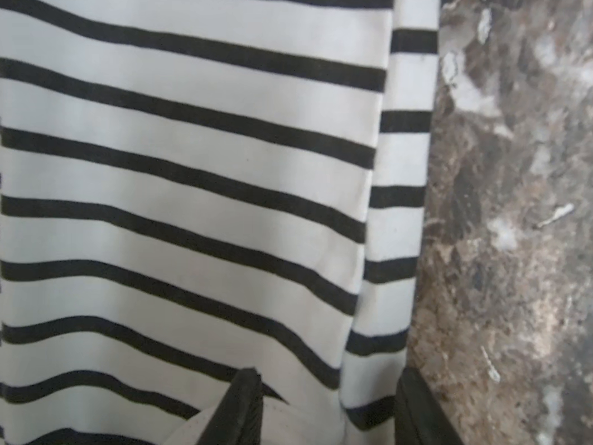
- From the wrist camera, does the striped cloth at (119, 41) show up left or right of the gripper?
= left
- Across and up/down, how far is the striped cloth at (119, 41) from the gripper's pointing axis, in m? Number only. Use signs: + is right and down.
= (-0.061, -0.071)
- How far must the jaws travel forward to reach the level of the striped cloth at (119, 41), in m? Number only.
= 0.056
